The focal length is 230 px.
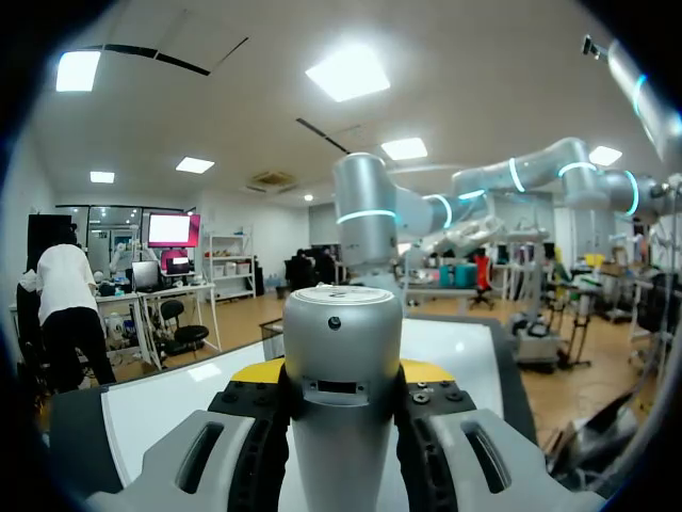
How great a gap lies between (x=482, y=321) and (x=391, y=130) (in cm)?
277.4

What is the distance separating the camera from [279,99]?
1.838m

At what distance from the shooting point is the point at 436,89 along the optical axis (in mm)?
1632

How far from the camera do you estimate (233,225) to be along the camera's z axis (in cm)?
484.6

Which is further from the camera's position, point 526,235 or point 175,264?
point 175,264

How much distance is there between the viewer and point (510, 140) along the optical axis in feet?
7.368

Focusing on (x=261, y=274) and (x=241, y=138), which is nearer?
(x=241, y=138)

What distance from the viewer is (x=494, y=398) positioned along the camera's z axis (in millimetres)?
275

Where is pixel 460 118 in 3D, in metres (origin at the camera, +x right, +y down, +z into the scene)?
(1.404, -1.784, 2.093)

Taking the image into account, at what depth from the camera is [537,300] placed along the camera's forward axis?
1.602 metres

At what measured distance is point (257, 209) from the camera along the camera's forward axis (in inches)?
208.87

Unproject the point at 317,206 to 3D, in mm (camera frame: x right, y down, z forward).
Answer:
(-823, -1604, 6114)

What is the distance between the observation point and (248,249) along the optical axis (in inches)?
204.32

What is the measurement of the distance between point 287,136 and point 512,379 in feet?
10.697

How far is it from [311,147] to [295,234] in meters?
3.354

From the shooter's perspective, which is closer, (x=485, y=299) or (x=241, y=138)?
(x=241, y=138)

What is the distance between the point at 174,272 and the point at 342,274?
437.7cm
